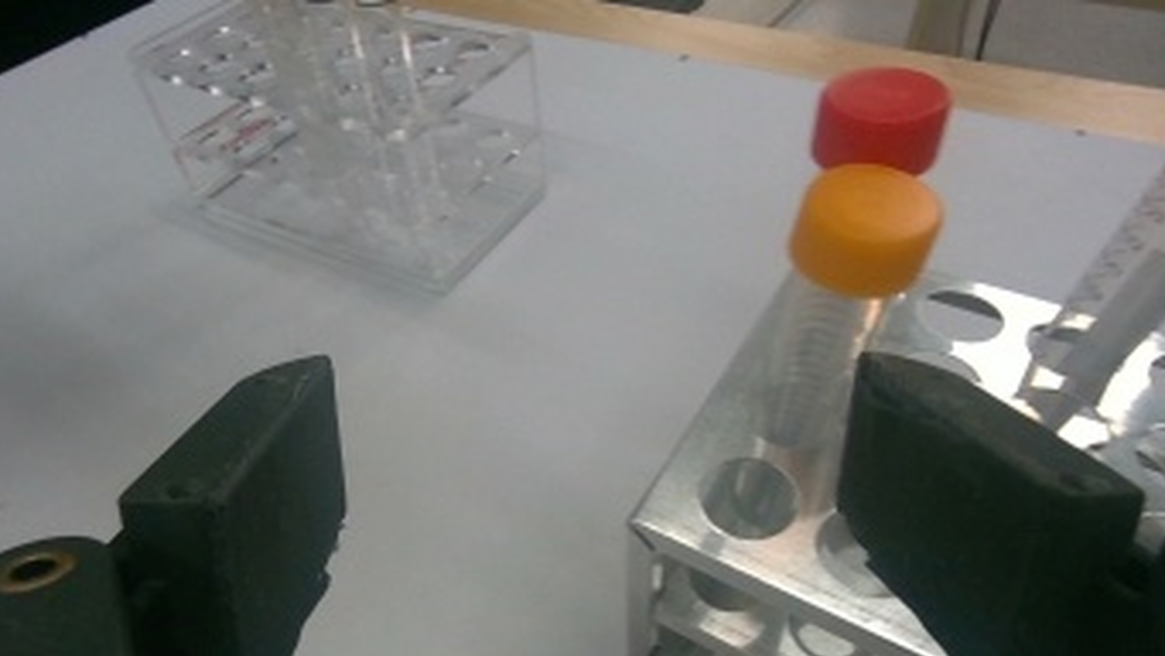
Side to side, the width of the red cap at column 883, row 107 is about 2.0 centimetres.
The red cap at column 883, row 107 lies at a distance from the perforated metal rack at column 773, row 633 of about 10.3 centimetres.
